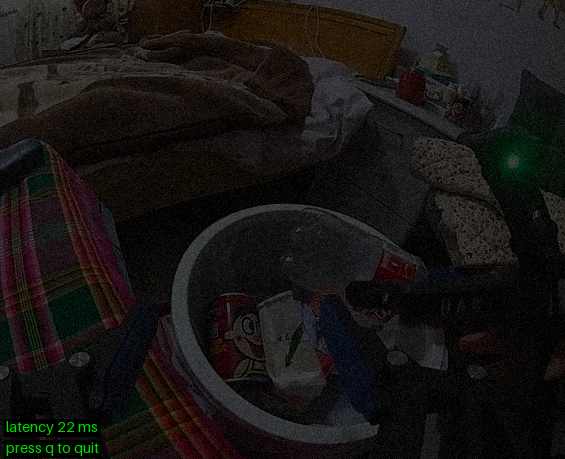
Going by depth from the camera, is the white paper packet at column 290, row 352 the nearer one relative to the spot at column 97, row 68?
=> yes
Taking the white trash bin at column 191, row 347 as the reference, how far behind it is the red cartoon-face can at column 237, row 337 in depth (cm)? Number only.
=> 5.8
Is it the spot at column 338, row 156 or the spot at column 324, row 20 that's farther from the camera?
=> spot at column 324, row 20
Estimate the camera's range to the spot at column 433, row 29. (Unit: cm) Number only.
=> 86.6
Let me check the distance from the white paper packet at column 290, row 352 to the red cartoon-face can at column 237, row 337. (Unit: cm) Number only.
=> 4.6
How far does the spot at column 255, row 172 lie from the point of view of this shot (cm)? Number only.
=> 74.4
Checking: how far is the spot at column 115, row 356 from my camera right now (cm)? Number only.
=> 7.1
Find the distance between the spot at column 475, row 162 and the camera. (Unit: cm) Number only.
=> 49.9
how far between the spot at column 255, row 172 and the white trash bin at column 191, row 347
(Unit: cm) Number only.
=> 61.2
